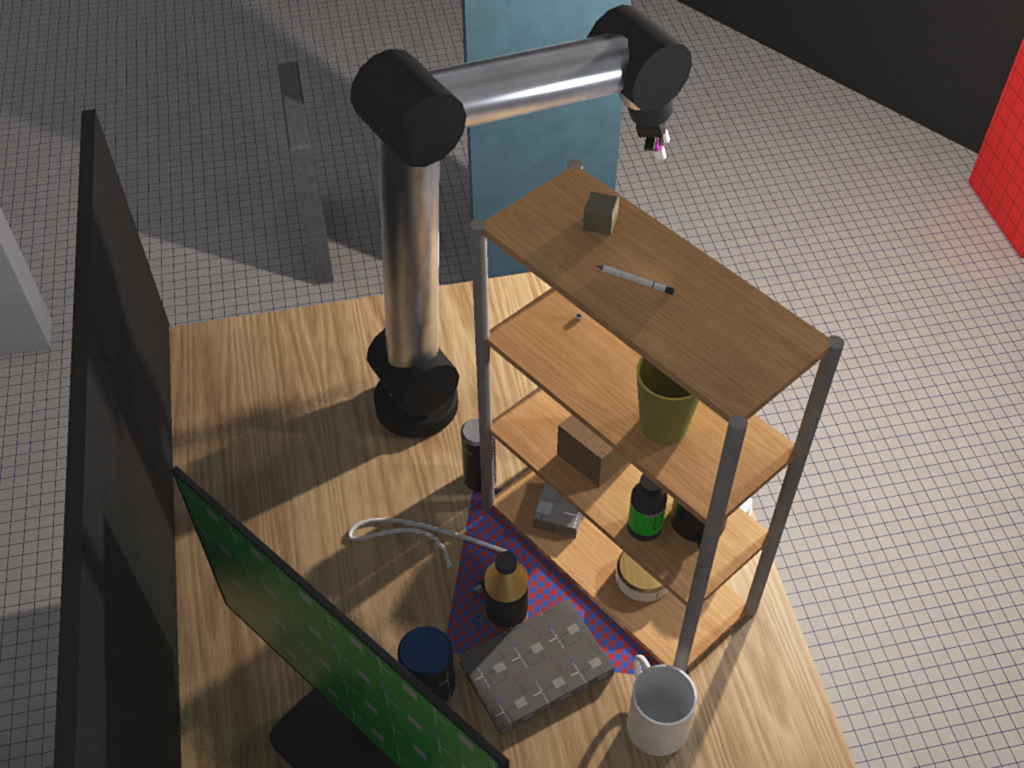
The monitor near <330, 663> sits 141 centimetres from the camera.
The z-distance from the camera to the bottle near <506, 592> is 161 centimetres.
The segment joining the monitor near <330, 663> and the bottle near <506, 592> has a length of 29 centimetres.
Looking at the spot at <993, 449> and the spot at <607, 414>, the one further back is the spot at <993, 449>.
For the spot at <802, 208> versus the can near <429, 659>, closer to the camera is the can near <429, 659>.
